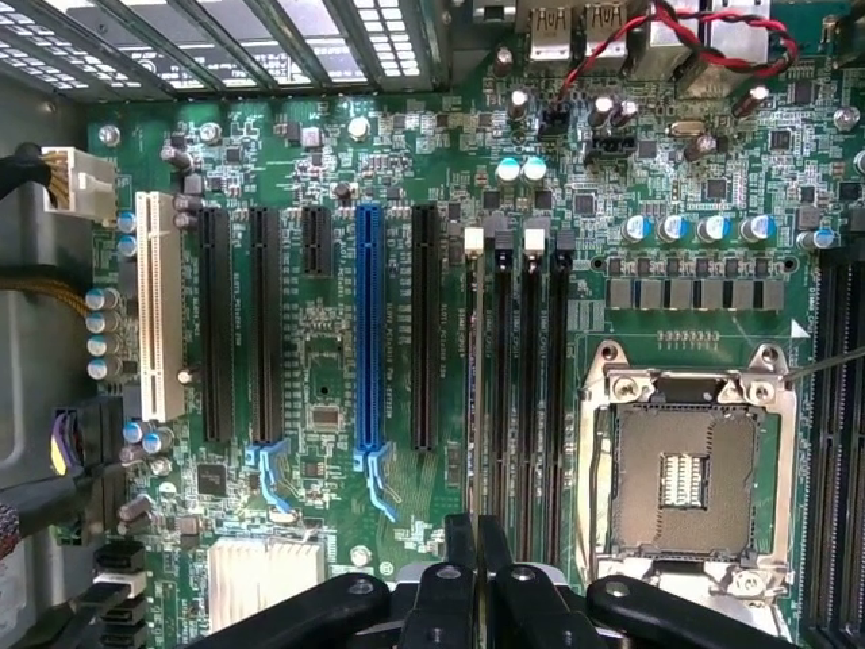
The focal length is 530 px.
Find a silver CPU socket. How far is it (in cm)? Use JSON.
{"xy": [683, 473], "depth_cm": 19.6}
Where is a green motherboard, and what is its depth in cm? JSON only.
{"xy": [323, 367], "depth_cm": 20.8}
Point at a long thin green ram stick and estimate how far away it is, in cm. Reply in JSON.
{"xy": [475, 392], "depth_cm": 20.0}
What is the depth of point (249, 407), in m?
0.21
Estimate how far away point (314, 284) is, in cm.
20.7
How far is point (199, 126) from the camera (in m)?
0.21
